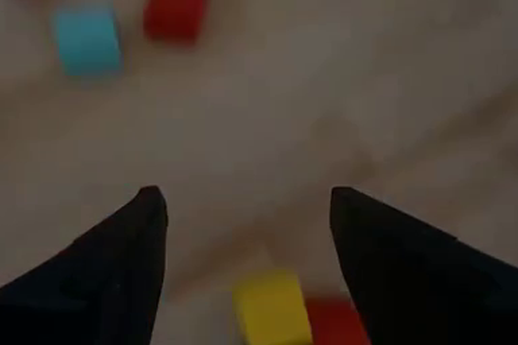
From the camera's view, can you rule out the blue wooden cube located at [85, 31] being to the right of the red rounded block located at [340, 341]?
yes
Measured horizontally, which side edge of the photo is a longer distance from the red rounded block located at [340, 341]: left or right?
left
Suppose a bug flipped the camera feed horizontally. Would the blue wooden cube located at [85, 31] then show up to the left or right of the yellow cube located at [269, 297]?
right
